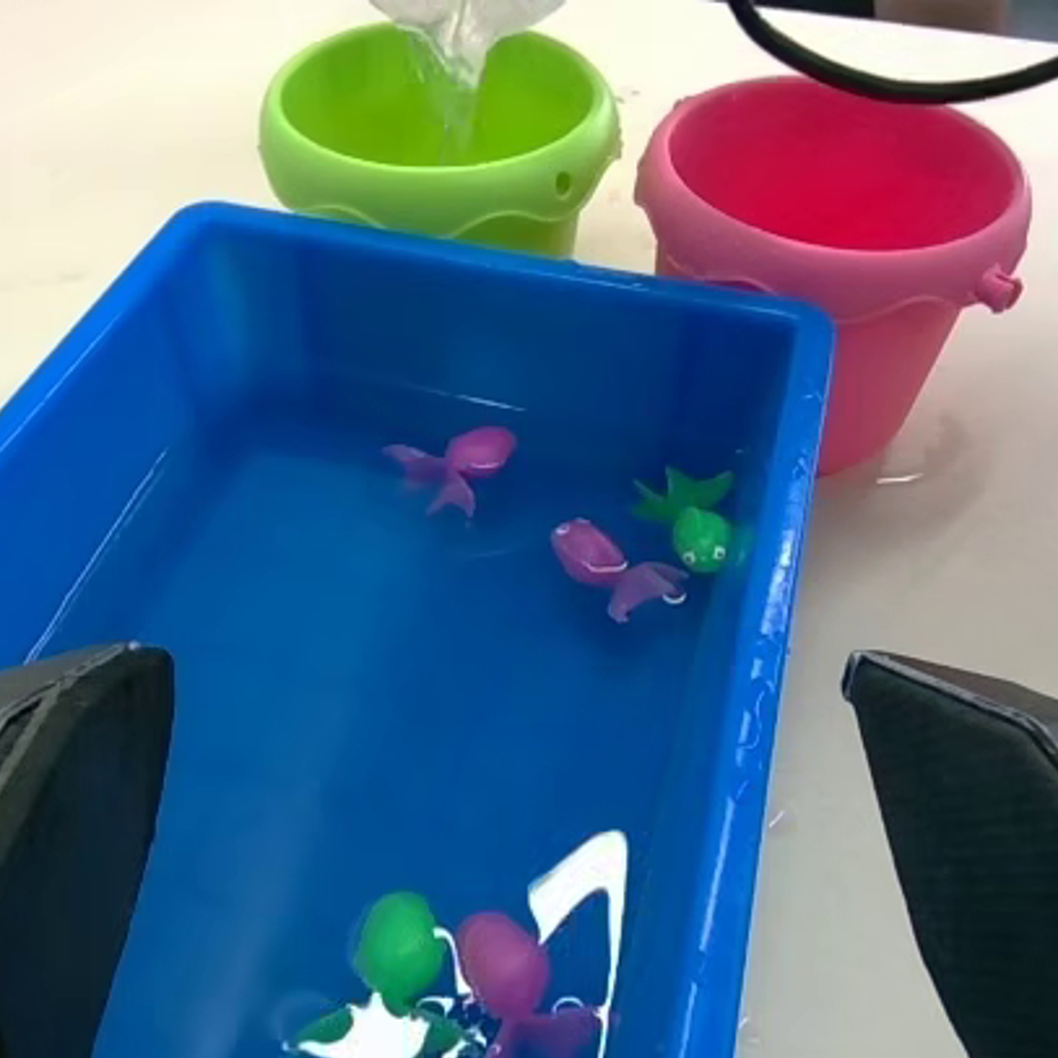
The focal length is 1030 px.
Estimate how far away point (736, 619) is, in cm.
21.3
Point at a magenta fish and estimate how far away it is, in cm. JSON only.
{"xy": [477, 453], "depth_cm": 31.3}
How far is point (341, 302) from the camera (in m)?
0.301
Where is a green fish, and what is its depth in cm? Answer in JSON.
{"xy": [703, 539], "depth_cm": 27.1}
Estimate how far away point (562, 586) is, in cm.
29.1
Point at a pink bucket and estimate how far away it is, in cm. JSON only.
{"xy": [869, 209], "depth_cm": 33.5}
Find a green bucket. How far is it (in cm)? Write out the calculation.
Location: (518, 162)
Edges: (267, 98), (613, 156)
Size in pixels = √((613 − 267)² + (156 − 98)²) = 351 px
Real size ≈ 10.9 cm
Distance = focal length × real size ÷ size in pixels = 1030 × 10.9 ÷ 351 = 32.0 cm
